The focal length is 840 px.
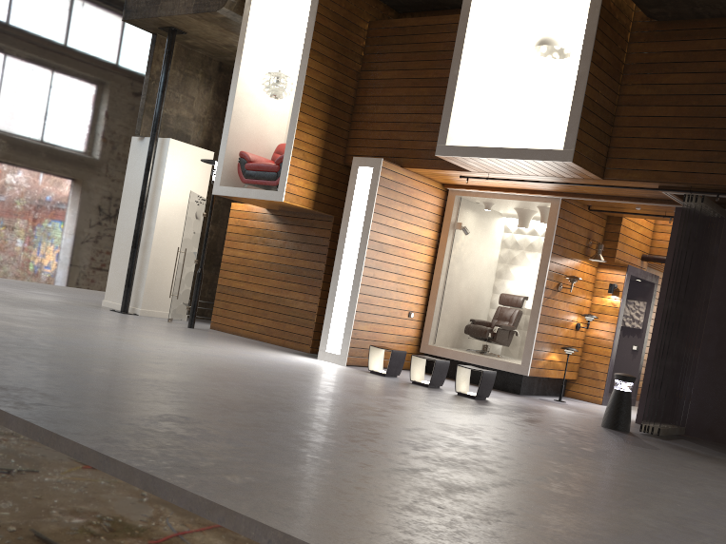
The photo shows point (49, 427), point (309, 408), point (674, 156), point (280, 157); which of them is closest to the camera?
point (49, 427)

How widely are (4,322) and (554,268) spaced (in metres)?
7.53

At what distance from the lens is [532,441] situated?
25.5ft

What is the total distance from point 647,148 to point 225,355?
5.91 m

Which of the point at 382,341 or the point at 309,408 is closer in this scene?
the point at 309,408

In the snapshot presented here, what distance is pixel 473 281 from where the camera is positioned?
14.4 m

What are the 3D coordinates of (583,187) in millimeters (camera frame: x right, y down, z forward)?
(3034, -1156, 11544)

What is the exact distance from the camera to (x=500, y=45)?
11855mm

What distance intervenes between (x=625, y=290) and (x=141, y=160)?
8.93 metres

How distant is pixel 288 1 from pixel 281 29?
489 mm

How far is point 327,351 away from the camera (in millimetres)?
12574

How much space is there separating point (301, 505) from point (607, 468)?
3730mm

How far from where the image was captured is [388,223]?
500 inches

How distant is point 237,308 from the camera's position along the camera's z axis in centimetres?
1465

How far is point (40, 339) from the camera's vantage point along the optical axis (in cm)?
915

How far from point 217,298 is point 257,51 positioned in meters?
4.24

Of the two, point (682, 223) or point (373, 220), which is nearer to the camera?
point (682, 223)

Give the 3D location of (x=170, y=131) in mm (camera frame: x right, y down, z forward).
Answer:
(-3604, -2625, 16227)

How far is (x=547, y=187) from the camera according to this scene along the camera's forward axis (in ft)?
39.7

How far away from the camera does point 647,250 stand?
47.8 feet

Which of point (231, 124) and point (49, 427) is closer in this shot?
point (49, 427)

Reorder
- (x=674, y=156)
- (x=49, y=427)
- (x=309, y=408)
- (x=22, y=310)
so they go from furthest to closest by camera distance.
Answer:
(x=22, y=310) → (x=674, y=156) → (x=309, y=408) → (x=49, y=427)

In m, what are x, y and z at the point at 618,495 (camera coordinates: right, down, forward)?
(1.82, 1.58, 5.83)
